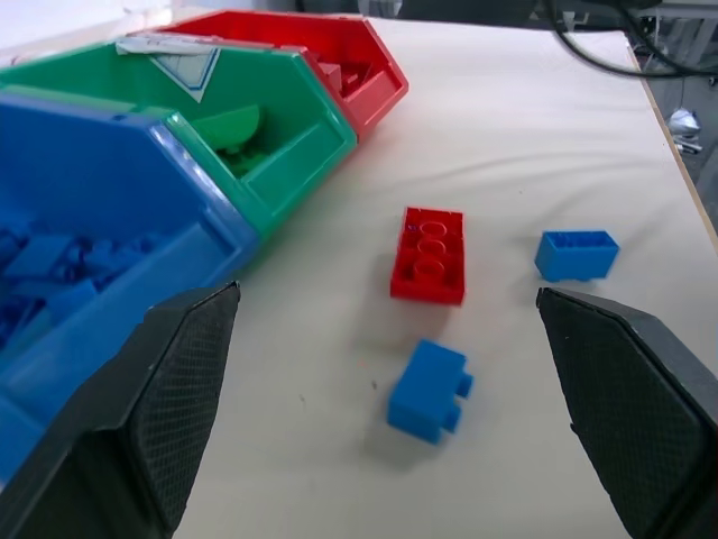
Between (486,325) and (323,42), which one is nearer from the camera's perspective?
(486,325)

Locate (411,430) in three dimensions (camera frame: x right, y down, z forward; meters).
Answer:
(0.019, 0.057, 0.158)

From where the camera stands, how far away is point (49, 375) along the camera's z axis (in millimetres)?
128

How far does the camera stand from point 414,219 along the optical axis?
0.774 ft

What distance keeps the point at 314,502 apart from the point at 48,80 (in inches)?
11.70

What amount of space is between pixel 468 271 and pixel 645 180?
0.168m

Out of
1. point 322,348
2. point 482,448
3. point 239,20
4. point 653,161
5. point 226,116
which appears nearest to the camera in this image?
point 482,448

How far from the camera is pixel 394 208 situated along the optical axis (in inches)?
10.75

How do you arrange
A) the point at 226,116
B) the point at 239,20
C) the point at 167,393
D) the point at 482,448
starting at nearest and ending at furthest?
the point at 167,393
the point at 482,448
the point at 226,116
the point at 239,20

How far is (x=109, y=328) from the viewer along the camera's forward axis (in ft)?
0.473

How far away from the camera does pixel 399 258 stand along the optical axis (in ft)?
0.693

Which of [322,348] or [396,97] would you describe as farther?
[396,97]

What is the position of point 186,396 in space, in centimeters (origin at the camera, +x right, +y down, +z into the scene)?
(-2.7, 2.0, 7.1)

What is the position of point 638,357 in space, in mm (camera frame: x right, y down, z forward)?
(44, 14, 68)

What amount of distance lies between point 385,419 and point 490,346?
0.058 m

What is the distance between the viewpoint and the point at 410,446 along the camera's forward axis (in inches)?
6.16

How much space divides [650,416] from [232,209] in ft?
0.551

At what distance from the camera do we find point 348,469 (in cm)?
15.0

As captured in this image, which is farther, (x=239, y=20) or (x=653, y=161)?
(x=239, y=20)

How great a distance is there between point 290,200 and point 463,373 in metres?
0.120

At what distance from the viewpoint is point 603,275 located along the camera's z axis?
219 mm

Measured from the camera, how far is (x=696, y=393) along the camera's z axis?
0.197 ft

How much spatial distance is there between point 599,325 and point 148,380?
0.246 feet
